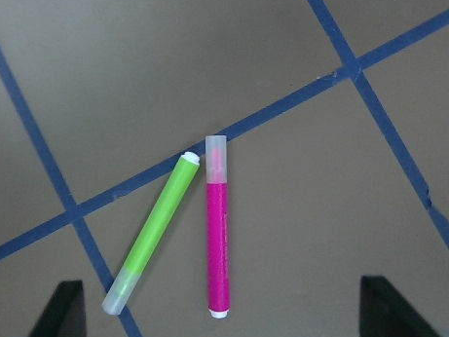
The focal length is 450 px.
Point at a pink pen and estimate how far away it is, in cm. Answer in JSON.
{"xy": [215, 142], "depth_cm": 33.6}
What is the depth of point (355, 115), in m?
0.33
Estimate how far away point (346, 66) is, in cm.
33.7
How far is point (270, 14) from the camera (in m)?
0.34
